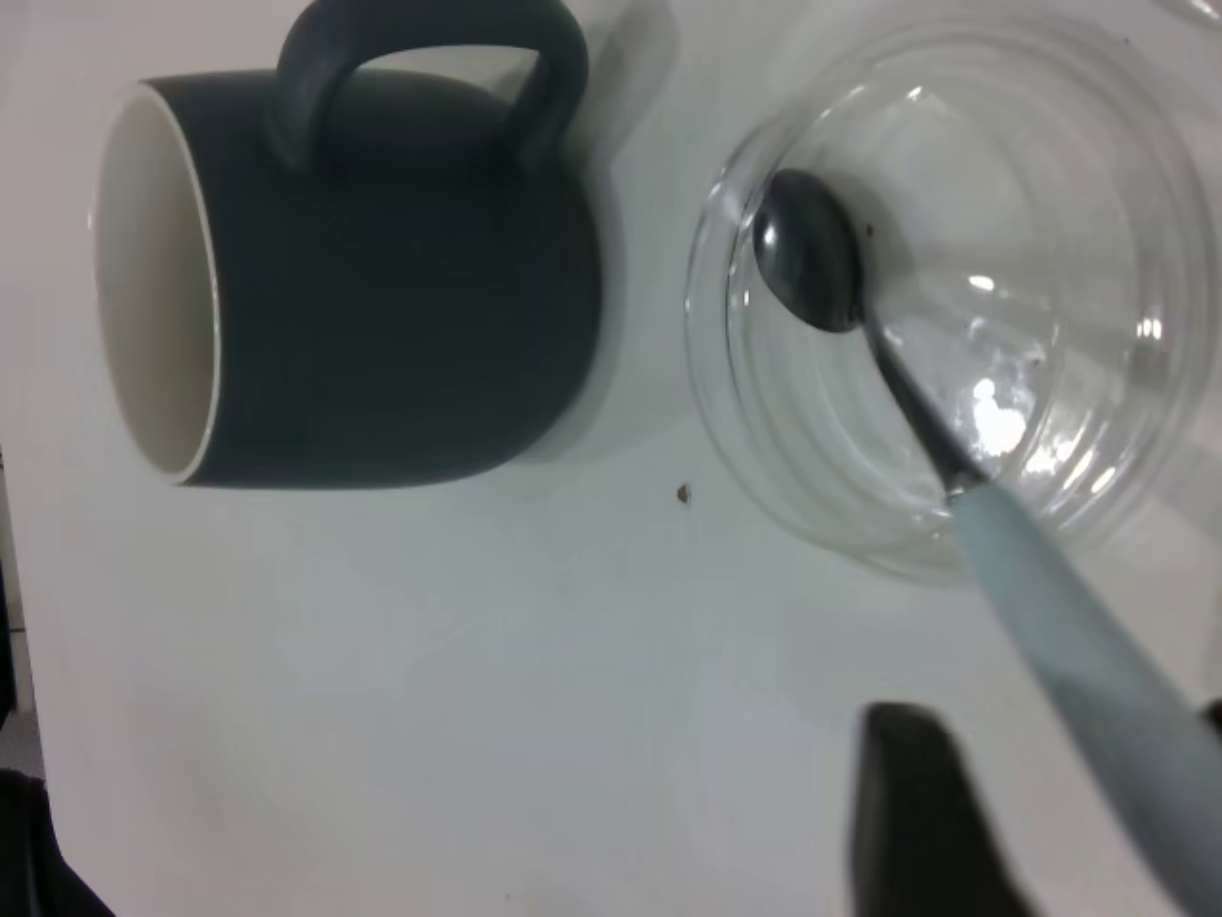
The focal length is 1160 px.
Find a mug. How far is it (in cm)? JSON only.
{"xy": [346, 258], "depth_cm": 21.5}
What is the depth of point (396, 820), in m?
0.37
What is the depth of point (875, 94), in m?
0.19
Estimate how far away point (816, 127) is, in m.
0.20
